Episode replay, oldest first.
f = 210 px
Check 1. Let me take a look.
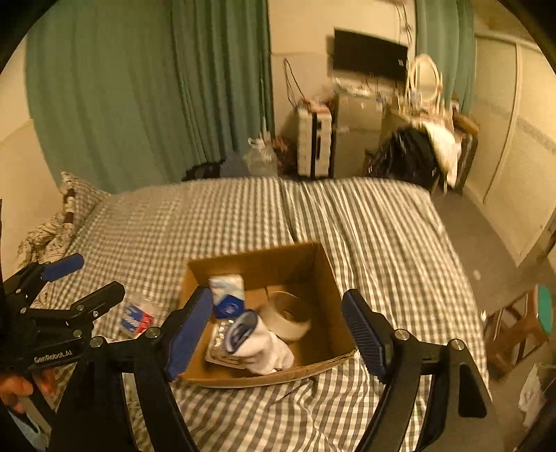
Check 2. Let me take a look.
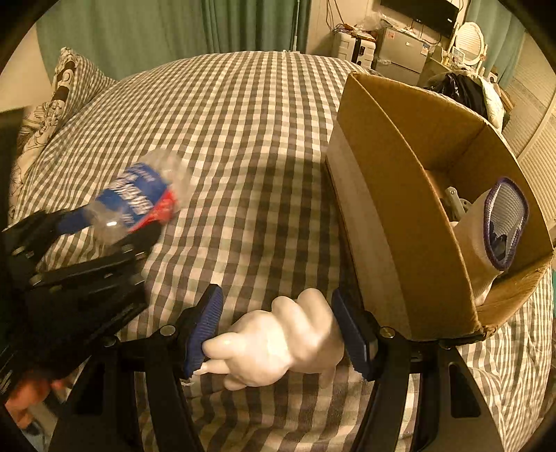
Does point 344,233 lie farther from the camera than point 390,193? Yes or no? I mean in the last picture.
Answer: Yes
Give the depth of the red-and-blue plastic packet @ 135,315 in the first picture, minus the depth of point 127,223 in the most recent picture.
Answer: 19.6 centimetres
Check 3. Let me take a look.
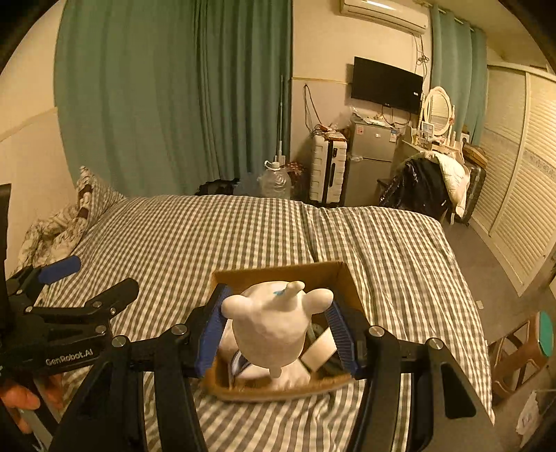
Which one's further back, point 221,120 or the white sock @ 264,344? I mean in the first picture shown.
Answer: Point 221,120
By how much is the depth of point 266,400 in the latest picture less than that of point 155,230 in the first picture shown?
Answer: 27.4 centimetres
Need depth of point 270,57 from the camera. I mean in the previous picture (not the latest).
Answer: 34.2 centimetres
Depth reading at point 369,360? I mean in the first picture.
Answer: 8.0 centimetres
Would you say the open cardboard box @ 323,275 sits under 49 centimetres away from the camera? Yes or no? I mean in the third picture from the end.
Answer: Yes
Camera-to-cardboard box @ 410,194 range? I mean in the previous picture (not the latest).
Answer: 8.6 centimetres
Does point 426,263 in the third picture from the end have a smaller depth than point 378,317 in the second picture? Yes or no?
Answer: No
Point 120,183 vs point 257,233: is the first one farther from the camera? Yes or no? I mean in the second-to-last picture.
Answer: No
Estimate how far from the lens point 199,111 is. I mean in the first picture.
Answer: 183.0 centimetres
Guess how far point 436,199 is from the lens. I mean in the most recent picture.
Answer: 92.8 centimetres
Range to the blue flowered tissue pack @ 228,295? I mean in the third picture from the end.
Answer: 33.6 centimetres
